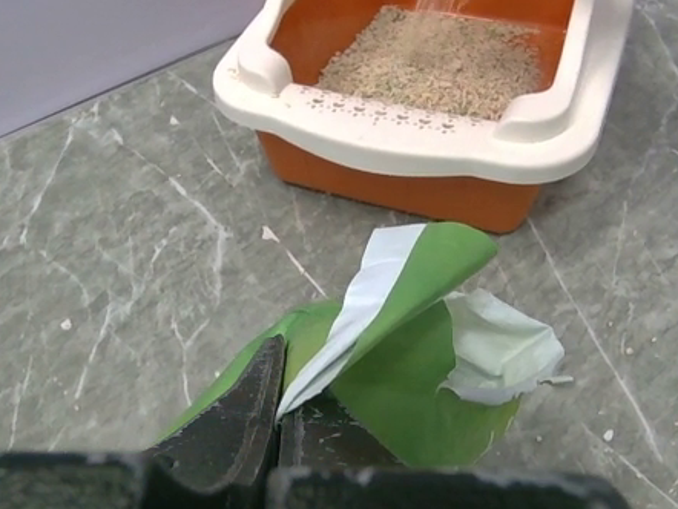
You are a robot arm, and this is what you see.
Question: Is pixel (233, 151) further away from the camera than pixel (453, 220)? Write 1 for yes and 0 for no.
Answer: 1

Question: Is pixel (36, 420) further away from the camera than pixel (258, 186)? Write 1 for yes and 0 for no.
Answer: 0

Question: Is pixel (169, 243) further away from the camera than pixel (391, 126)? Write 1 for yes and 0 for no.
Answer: 1

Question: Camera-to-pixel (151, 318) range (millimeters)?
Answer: Around 460mm.

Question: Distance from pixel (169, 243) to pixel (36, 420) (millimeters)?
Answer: It's about 176mm.

